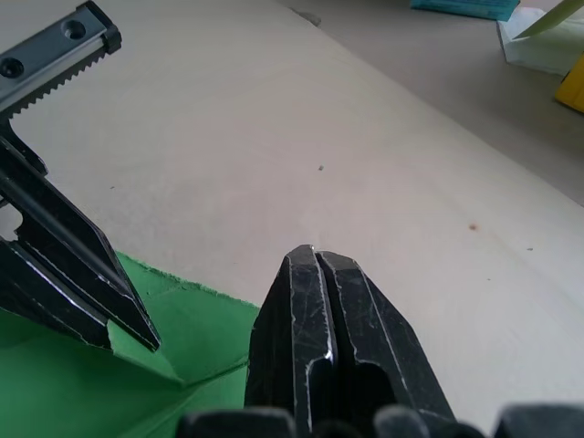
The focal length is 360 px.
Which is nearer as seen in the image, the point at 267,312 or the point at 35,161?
the point at 267,312

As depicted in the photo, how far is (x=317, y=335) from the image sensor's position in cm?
6.1

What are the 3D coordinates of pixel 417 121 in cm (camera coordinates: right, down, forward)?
(8.1, -6.1, 23.0)

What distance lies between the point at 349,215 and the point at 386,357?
114 mm

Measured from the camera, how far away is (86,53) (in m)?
0.106

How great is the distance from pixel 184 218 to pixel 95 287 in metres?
0.060

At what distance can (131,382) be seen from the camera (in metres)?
0.116

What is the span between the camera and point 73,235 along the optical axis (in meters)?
0.109

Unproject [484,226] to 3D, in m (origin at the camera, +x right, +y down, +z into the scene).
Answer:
(0.095, 0.005, 0.174)

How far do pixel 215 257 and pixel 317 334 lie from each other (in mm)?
96

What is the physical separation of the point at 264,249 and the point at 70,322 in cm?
7.5

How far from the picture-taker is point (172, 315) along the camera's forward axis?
132mm

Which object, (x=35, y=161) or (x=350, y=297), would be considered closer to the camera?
(x=350, y=297)

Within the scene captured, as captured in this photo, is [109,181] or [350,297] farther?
[109,181]

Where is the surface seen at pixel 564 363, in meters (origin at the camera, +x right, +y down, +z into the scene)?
(0.101, 0.055, 0.131)

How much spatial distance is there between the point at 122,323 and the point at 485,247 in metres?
0.154

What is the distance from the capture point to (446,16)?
35.8cm

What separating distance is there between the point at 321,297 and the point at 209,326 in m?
0.074

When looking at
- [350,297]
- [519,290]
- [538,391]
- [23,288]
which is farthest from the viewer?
[519,290]

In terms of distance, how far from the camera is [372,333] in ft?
0.206

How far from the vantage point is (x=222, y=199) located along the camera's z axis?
6.75 inches

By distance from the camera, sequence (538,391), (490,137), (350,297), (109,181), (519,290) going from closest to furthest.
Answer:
(350,297), (538,391), (519,290), (109,181), (490,137)

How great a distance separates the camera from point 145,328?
4.57 inches
